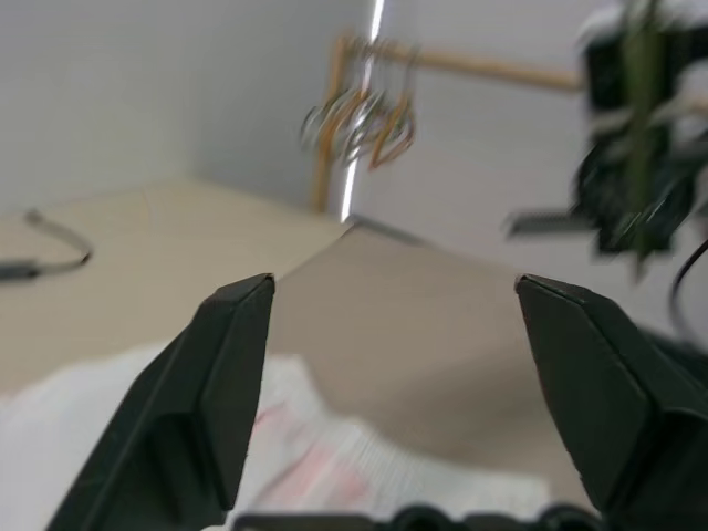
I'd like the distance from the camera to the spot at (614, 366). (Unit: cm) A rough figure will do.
Approx. 7 centimetres
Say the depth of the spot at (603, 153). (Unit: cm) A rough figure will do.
Approx. 23 centimetres
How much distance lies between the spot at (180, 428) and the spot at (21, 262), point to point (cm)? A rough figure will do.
Approx. 49 centimetres
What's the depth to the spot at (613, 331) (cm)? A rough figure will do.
Approx. 7 centimetres
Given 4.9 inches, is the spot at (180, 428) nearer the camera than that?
Yep
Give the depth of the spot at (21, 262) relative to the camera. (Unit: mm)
Approx. 437 millimetres
